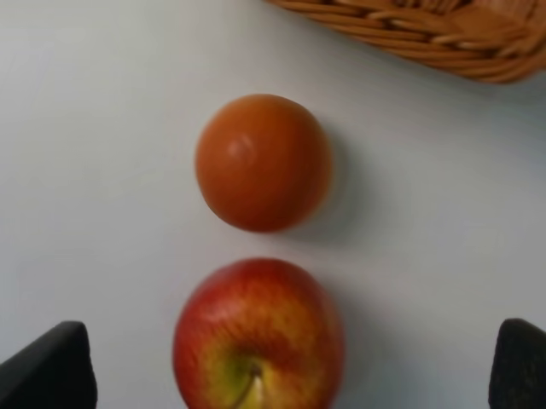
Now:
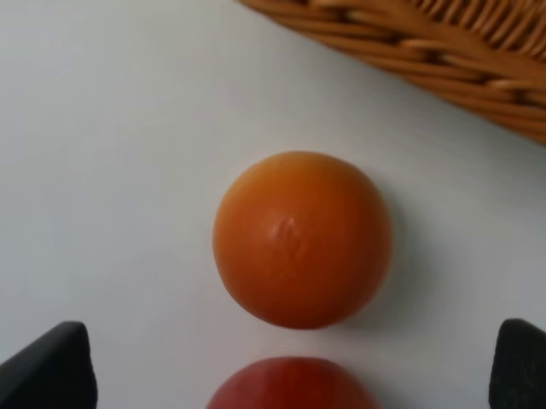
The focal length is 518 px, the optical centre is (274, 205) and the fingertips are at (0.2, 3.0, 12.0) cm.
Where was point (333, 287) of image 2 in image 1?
[280, 192]
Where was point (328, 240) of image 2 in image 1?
[276, 157]
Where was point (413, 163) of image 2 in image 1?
[355, 107]
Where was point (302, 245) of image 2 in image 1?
[256, 162]
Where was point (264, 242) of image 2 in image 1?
[229, 162]
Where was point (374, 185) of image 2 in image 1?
[319, 122]
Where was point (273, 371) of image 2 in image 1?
[237, 265]
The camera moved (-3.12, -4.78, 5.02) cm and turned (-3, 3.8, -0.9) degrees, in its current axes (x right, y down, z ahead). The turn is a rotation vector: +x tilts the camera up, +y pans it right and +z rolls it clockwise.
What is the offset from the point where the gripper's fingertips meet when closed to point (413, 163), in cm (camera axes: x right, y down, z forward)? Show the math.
Match in image 1: (355, 107)
Lens distortion: small
Without the rotation = (355, 107) rotated by (3, -3.8, 0.9) degrees = (323, 81)
Parallax in x = 323 - 413 = -90 px
Pixels from centre = 323 - 274 = 49 px
Depth = (focal length * move right - pixels from centre * move ahead) / parallax = (518 * (-3.12) - 49 * 5.02) / (-90) = (-1616.16 - 245.98) / (-90) = -1862.14 / (-90) = 20.7 cm
Right of the camera = (x - centre x) * depth / focal length = (413 - 274) * 20.7 / 518 = 5.6 cm
Down from the camera = (y - centre y) * depth / focal length = (163 - 205) * 20.7 / 518 = -1.7 cm
Offset = (right, down, depth) - fingertips = (5.6, -1.7, 20.7) - (0.2, 3.0, 12.0) = (5.4, -4.7, 8.7) cm
Is that point where the fingertips would close? no
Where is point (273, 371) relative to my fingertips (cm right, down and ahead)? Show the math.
Match in image 1: (237, 265)
Lens distortion: small
Without the rotation = (237, 265) rotated by (3, -3.8, 0.9) degrees = (202, 237)
Parallax in y = 237 - 371 = -134 px
Pixels from centre = 237 - 205 = 32 px
Depth = (focal length * move down - pixels from centre * move ahead) / parallax = (518 * (-4.78) - 32 * 5.02) / (-134) = (-2476.04 - 160.64) / (-134) = -2636.68 / (-134) = 19.7 cm
Right of the camera = (x - centre x) * depth / focal length = (273 - 274) * 19.7 / 518 = 0.0 cm
Down from the camera = (y - centre y) * depth / focal length = (371 - 205) * 19.7 / 518 = 6.3 cm
Offset = (right, down, depth) - fingertips = (0.0, 6.3, 19.7) - (0.2, 3.0, 12.0) = (-0.2, 3.3, 7.7) cm
Is that point where the fingertips would close? no
